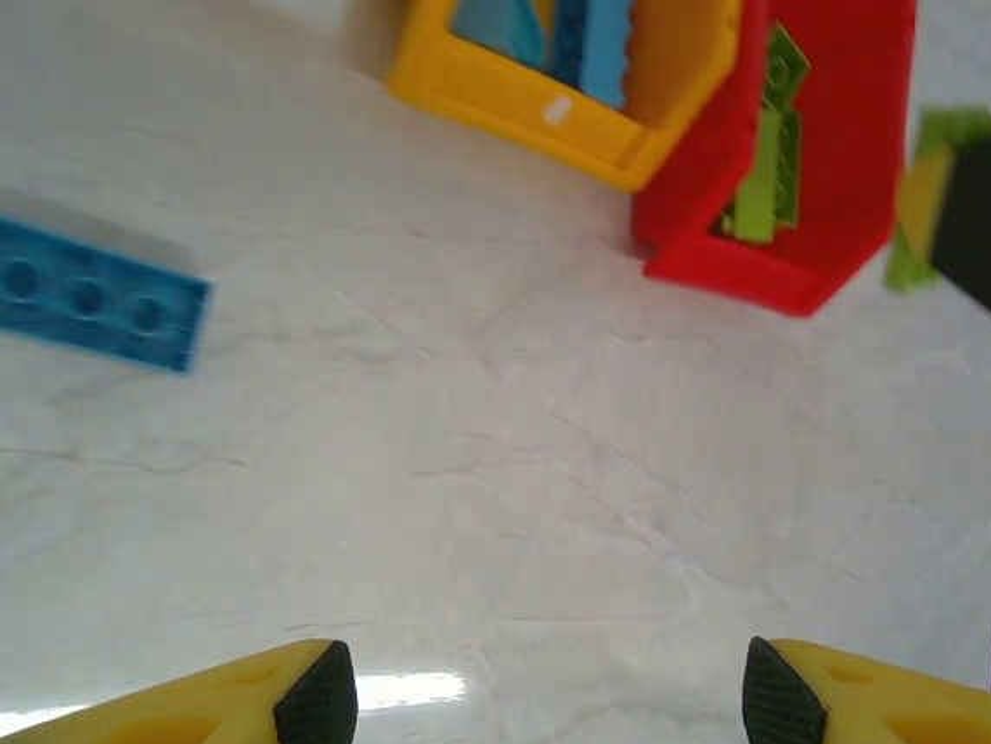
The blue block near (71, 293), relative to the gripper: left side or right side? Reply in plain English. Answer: Relative to my fingers, the blue block near (71, 293) is on my left.
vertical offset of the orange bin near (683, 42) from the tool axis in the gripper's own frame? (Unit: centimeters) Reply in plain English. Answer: The up/down offset of the orange bin near (683, 42) from the tool axis, in the gripper frame, is 8.9 centimeters up.
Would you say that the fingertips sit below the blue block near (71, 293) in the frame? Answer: Yes.
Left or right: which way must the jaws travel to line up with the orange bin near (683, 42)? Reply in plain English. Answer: Relative to the end effector, the orange bin near (683, 42) falls on the right.
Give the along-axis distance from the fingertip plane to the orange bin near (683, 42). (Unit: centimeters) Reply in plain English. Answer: The remaining forward travel before the fingers are even with the orange bin near (683, 42) is 24.8 centimeters.
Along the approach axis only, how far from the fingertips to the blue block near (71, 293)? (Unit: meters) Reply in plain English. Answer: Measured along the approach axis, the fingertips are short of the blue block near (71, 293) by 0.128 meters.
